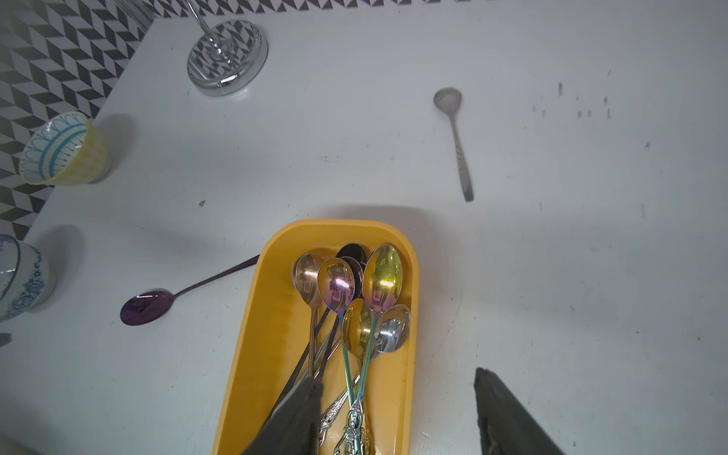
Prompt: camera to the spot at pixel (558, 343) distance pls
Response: around 24.9 centimeters

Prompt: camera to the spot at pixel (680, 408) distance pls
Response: around 22.0 centimeters

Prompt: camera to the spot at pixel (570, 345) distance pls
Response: around 24.7 centimeters

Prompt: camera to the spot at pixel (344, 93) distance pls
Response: around 39.6 centimeters

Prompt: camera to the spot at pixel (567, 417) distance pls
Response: around 23.1 centimeters

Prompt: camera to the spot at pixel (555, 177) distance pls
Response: around 29.9 centimeters

